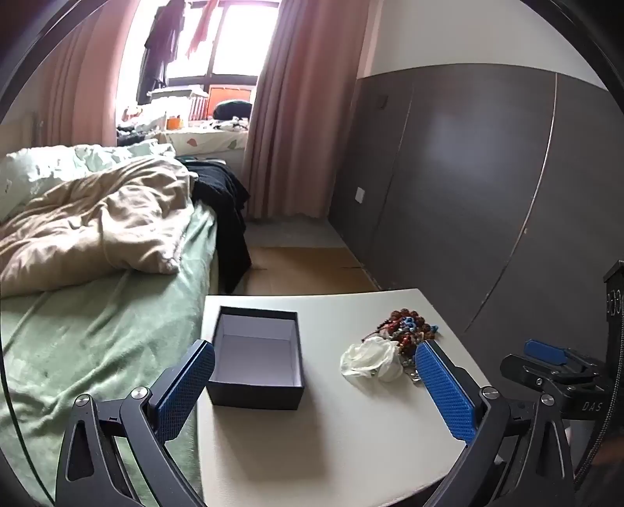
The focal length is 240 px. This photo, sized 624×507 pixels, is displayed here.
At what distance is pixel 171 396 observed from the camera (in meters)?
0.07

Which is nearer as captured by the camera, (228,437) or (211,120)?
(228,437)

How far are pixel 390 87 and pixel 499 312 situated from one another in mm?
1246

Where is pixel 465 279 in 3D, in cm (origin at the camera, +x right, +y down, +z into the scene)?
(53.0, 3.0, 72.1)

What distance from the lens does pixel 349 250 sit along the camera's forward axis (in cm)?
156.2

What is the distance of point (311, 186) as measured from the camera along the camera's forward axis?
1.64m

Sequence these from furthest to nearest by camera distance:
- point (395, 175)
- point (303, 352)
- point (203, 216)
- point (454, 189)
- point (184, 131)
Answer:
point (184, 131) > point (395, 175) > point (454, 189) > point (203, 216) > point (303, 352)

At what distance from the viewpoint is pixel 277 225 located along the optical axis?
1.68 meters

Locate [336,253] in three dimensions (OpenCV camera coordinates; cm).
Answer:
(14.4, -11.3, 150.2)

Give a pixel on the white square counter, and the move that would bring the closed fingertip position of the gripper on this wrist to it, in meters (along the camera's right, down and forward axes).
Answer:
[312,441], offset (-0.001, 0.155, 0.089)

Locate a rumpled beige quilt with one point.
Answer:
[98,222]

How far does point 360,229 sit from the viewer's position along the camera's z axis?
1.43m

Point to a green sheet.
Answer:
[98,332]

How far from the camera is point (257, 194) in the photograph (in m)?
1.54

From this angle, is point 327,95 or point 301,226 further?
point 301,226

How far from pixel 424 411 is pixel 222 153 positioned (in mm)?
1724

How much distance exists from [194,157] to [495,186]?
1.69 metres

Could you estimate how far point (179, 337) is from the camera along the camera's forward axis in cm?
30.2

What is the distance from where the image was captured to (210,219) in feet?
2.23

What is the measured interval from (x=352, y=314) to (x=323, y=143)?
4.587 feet
